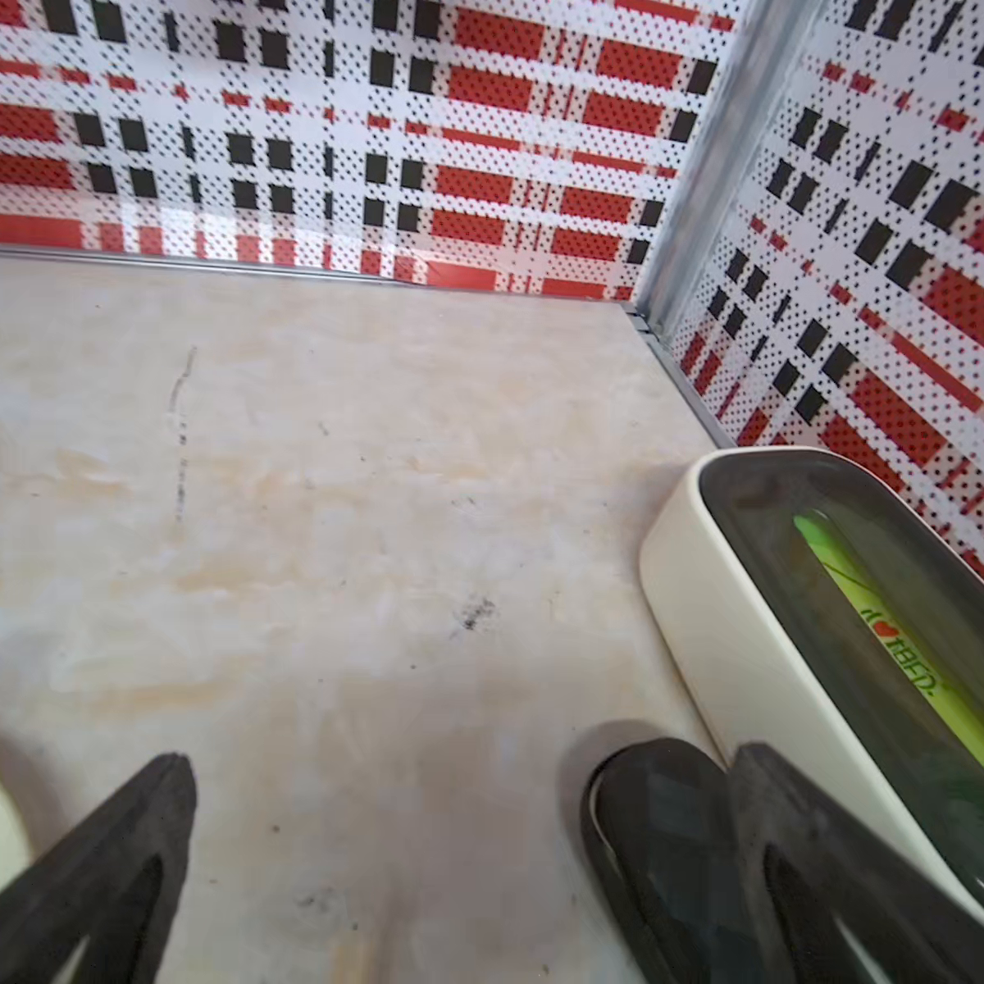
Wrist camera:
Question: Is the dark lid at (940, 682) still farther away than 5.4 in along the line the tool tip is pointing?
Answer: no

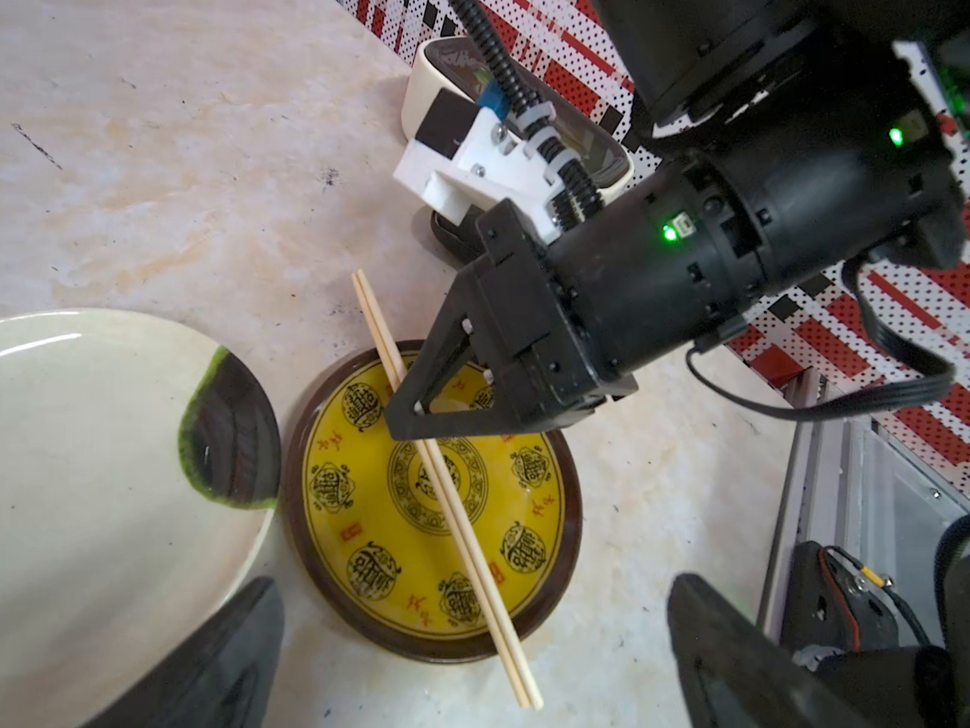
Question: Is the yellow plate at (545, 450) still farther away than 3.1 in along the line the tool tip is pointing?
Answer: yes

